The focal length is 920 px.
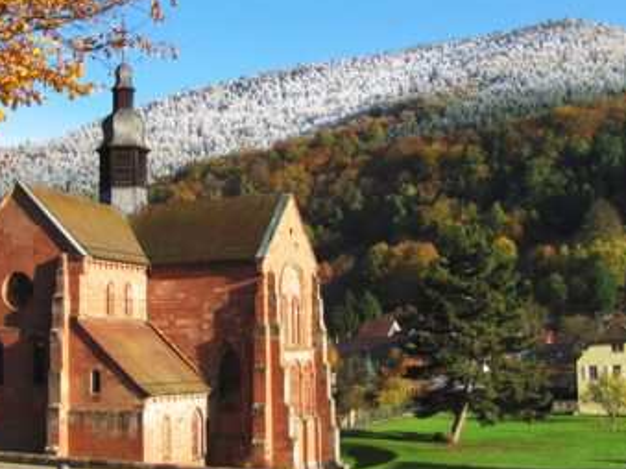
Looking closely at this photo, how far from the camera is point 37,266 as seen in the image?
37942 millimetres

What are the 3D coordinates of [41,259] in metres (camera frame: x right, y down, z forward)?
(-11.30, 1.04, 37.91)

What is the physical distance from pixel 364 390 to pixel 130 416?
4638 cm

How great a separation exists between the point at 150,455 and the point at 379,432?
88.8 ft

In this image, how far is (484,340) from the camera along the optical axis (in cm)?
5076

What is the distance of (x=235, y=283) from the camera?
40.1 metres

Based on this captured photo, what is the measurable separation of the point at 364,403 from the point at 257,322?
133 ft

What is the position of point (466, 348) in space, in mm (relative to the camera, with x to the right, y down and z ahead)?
(8230, 6111, 50458)

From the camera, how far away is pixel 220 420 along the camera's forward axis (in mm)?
39311

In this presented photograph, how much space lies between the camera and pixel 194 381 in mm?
38677

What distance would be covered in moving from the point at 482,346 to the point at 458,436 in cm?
777

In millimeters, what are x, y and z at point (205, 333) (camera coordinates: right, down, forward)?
(-4687, 4315, 40241)

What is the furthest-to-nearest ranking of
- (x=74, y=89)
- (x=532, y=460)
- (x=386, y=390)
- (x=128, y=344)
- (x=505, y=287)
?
(x=386, y=390) > (x=505, y=287) > (x=532, y=460) > (x=128, y=344) > (x=74, y=89)

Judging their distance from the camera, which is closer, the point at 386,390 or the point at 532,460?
the point at 532,460

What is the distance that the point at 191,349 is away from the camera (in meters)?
40.4

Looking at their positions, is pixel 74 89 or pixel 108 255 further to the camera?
pixel 108 255

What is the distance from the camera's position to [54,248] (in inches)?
1484

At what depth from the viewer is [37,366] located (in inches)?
1477

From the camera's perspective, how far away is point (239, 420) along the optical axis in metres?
39.0

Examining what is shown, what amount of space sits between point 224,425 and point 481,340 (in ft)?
57.0

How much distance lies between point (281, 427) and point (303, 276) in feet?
28.1

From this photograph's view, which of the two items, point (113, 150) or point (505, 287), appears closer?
point (113, 150)

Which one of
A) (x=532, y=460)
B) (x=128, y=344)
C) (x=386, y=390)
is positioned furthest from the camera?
(x=386, y=390)
